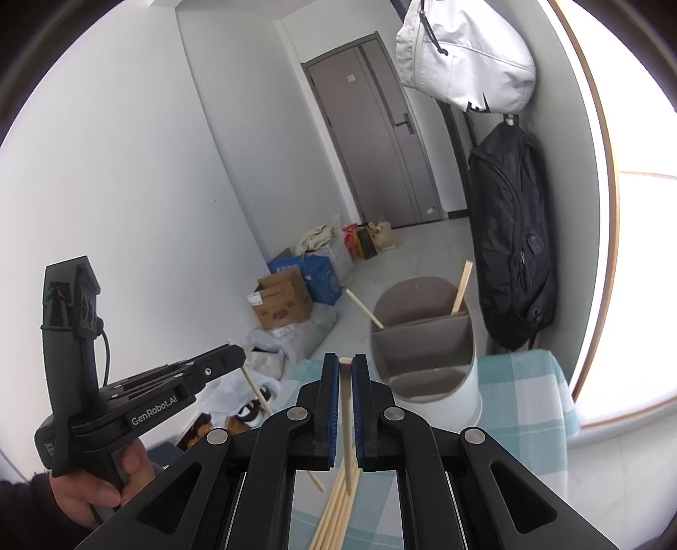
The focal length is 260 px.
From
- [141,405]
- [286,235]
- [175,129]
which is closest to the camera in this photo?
[141,405]

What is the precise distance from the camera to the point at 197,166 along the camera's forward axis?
3.453 feet

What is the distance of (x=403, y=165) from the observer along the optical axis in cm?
220.2

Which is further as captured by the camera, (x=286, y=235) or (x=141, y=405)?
(x=286, y=235)

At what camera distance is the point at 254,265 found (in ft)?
4.544

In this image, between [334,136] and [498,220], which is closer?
[498,220]

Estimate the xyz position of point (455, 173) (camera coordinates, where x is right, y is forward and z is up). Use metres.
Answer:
(0.990, 2.034, 1.094)

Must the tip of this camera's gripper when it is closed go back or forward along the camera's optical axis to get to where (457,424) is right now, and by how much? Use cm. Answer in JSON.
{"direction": "forward", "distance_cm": 11.6}

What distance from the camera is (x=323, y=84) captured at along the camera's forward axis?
1954 millimetres

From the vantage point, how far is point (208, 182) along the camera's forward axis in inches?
44.11

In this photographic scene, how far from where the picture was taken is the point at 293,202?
1.789m

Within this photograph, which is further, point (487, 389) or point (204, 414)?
point (204, 414)

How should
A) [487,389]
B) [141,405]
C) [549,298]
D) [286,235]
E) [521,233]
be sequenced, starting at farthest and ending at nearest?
[286,235]
[549,298]
[521,233]
[487,389]
[141,405]

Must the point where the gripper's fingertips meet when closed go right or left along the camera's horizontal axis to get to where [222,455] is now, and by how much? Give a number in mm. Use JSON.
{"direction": "left", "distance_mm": 37}

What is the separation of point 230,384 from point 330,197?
6.098ft

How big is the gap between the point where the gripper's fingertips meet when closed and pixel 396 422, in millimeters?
56

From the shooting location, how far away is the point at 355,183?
2481 millimetres

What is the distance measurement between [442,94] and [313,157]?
202.5cm

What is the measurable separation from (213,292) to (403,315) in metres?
1.087

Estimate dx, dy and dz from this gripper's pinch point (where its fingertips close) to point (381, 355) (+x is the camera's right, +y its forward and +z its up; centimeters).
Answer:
(3.8, 15.7, -3.2)

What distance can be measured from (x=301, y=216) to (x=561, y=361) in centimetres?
182.2

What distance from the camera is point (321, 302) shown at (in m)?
1.487

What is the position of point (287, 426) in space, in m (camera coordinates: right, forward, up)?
(-0.018, 0.073, -0.041)

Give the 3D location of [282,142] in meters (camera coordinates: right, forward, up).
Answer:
(-0.486, 1.701, 1.149)

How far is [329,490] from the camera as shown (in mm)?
253

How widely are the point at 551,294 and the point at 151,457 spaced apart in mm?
1325

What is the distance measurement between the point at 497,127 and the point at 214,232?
1237 mm
